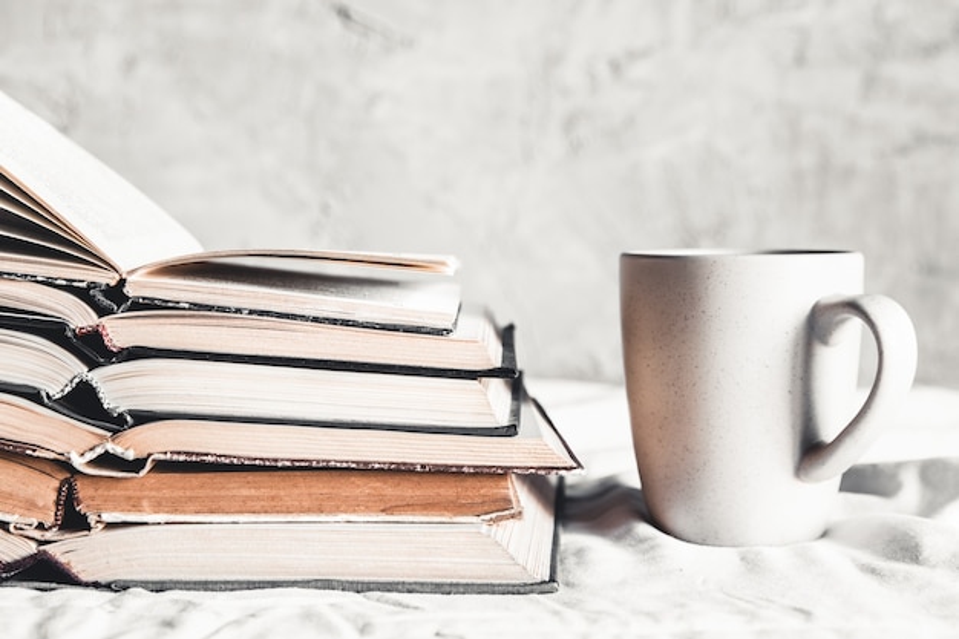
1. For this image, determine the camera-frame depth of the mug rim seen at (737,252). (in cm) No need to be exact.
I'd estimate 63 cm.
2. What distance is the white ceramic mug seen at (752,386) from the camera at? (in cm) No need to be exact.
It's roughly 58 cm from the lens.
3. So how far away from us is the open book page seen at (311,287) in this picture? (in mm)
Around 587 mm.
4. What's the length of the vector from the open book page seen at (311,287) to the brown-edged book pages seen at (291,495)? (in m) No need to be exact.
Estimated: 0.08 m.
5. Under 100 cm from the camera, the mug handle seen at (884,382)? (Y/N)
Y.
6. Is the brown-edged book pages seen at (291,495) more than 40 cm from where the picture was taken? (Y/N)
Y.
